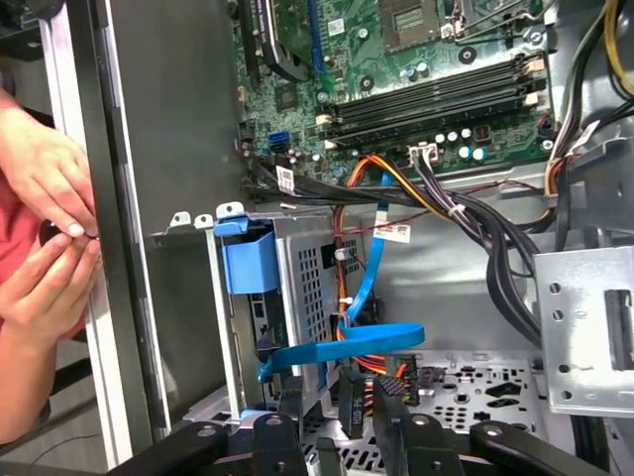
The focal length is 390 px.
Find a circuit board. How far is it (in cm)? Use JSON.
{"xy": [381, 47], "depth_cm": 30.5}
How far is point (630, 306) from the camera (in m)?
0.134
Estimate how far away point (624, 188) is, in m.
0.145
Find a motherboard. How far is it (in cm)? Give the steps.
Position in the image: (344, 79)
Opposite edges: (238, 92), (549, 92)
Span in the image = 549 - 238 = 311 px
True span: about 24.8 cm
Distance = focal length * true span / span in the image = 390 * 24.8 / 311 = 31.1 cm
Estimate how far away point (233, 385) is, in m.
0.218
